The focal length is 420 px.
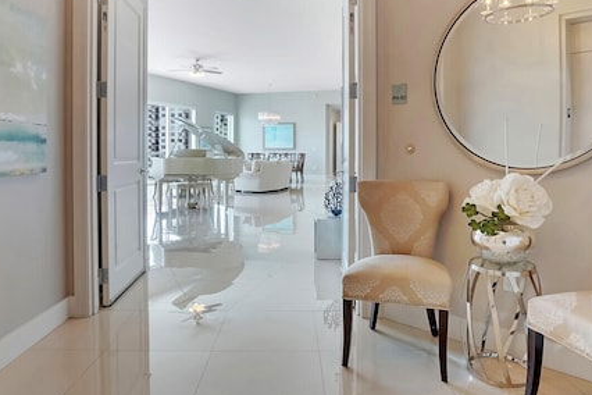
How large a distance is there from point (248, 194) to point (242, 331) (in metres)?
7.30

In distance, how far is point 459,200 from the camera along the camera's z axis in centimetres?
239

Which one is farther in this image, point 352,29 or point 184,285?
point 184,285

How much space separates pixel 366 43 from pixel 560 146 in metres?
1.20

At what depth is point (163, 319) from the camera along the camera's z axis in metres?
2.73

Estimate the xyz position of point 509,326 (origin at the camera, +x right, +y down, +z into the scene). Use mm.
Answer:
(1118, 666, 2269)

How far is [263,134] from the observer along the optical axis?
14.3m

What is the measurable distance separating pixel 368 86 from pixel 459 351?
1565 millimetres

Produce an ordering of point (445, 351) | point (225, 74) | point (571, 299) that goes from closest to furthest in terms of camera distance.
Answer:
point (571, 299)
point (445, 351)
point (225, 74)

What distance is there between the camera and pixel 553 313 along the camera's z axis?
166 cm

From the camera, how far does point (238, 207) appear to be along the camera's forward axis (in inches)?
300

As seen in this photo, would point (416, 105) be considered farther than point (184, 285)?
No

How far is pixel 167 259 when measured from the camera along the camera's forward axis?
4.17 meters

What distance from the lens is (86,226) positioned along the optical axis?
105 inches

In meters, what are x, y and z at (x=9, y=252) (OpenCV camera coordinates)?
(-1.43, 0.27, 2.15)

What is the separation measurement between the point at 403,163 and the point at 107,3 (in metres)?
2.17

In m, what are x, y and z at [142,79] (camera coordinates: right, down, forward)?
(-1.26, -0.97, 3.41)

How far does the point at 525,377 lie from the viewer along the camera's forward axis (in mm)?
2023

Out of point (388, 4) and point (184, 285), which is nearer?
point (388, 4)

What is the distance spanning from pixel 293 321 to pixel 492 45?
197cm

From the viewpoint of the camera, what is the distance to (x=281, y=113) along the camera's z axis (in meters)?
14.1

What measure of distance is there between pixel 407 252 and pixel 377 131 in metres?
0.75

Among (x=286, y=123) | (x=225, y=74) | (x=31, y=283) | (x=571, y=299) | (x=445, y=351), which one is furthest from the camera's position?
(x=286, y=123)
